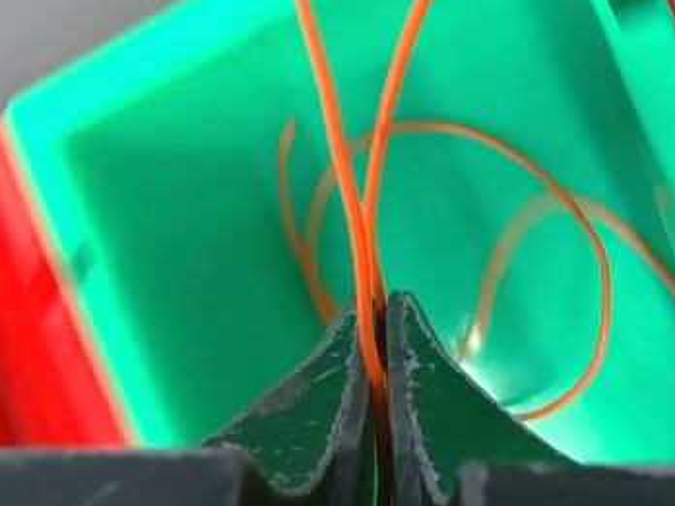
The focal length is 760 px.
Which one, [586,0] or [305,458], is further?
[586,0]

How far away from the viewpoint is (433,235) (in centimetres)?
20.6

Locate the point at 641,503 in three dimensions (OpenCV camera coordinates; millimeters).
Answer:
(13, 11, 32)

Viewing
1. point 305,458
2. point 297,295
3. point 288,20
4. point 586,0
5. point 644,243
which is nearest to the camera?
point 305,458

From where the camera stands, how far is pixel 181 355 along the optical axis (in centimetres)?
16.1

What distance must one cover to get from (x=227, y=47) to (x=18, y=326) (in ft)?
0.531

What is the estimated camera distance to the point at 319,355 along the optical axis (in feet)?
0.363

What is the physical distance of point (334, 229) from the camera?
21.7 centimetres

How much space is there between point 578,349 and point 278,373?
0.254ft

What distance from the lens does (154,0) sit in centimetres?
23.2

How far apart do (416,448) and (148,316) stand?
0.303ft

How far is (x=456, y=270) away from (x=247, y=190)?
0.200ft

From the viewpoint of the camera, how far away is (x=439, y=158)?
20.3 cm

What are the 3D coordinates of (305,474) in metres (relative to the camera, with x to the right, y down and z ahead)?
(-0.003, 0.020, 0.069)

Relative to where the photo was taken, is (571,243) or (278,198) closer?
(571,243)

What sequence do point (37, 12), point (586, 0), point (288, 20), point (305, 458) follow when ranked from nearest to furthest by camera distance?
point (305, 458) < point (586, 0) < point (288, 20) < point (37, 12)

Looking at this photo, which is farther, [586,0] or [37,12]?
[37,12]

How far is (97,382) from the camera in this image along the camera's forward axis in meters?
0.158

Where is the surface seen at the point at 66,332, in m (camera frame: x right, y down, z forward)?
(-0.054, 0.016, 0.159)

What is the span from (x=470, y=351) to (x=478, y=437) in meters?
0.128

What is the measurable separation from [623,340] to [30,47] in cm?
20.4

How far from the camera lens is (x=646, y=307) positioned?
0.188 m

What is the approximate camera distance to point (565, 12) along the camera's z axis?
18.4 centimetres
